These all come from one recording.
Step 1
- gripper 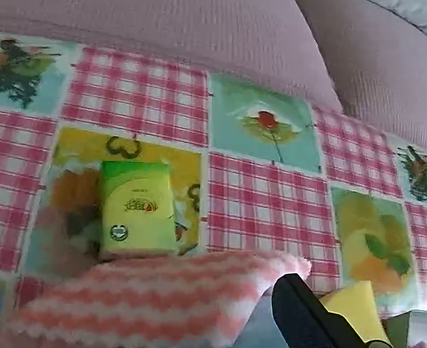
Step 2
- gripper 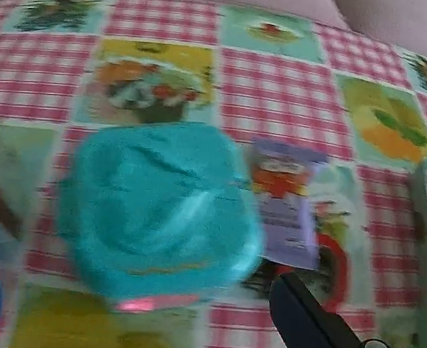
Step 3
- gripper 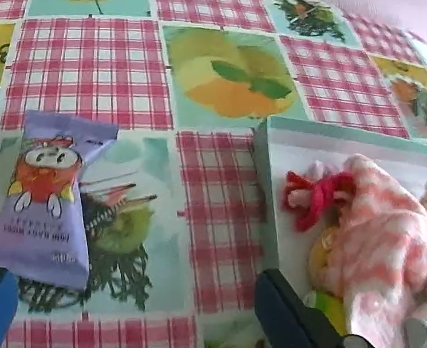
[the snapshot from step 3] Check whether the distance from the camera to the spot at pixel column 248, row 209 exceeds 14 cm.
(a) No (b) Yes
b
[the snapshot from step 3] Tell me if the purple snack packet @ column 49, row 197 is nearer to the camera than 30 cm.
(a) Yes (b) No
a
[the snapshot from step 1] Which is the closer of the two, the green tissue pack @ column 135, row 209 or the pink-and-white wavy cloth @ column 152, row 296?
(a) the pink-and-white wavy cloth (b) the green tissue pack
a
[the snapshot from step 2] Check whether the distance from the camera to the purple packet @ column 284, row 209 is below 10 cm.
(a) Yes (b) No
b
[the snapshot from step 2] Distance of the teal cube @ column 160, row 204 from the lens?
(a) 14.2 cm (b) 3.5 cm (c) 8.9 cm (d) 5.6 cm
a
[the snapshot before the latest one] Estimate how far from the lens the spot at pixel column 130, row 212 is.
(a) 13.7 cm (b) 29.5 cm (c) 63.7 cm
a
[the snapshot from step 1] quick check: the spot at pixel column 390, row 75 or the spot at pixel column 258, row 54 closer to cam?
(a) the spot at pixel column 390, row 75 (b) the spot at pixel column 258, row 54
b
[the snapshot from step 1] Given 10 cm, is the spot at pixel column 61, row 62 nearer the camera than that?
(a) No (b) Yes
a
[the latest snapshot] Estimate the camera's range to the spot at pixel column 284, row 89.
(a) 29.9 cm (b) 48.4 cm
a
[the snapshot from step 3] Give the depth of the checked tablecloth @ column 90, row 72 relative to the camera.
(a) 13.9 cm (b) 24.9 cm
b
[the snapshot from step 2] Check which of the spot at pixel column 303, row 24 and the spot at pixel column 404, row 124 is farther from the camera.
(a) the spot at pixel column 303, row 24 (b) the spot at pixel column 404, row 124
a
